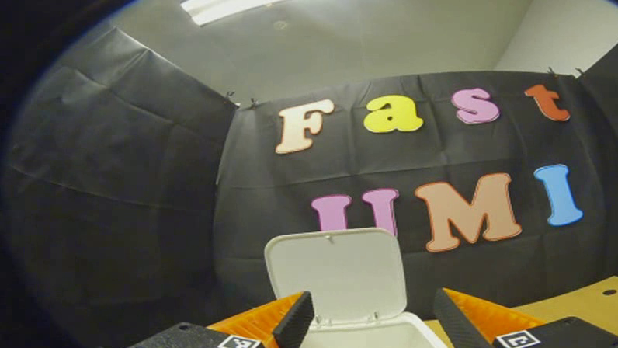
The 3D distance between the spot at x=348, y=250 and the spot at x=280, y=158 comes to 811 mm.
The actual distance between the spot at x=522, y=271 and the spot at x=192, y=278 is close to 1307 mm.
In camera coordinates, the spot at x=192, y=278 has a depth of 862 mm.
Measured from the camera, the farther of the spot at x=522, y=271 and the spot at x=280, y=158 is the spot at x=280, y=158.
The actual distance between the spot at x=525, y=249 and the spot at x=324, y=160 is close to 904 mm.
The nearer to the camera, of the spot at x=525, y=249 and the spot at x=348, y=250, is the spot at x=348, y=250.
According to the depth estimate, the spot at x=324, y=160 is 1021 mm from the camera.
